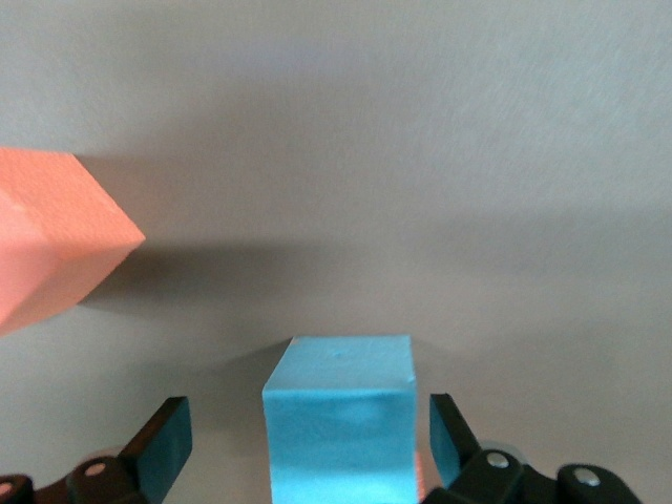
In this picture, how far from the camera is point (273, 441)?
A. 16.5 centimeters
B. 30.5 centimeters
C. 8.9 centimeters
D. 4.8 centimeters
A. 16.5 centimeters

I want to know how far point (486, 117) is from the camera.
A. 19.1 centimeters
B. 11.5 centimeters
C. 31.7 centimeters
A. 19.1 centimeters

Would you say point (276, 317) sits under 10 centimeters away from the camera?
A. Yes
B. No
B. No

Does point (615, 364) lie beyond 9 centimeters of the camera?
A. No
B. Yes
B. Yes

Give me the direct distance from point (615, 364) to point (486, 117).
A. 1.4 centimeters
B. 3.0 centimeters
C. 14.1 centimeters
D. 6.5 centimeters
C. 14.1 centimeters

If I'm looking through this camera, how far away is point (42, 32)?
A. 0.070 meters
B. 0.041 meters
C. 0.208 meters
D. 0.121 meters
C. 0.208 meters

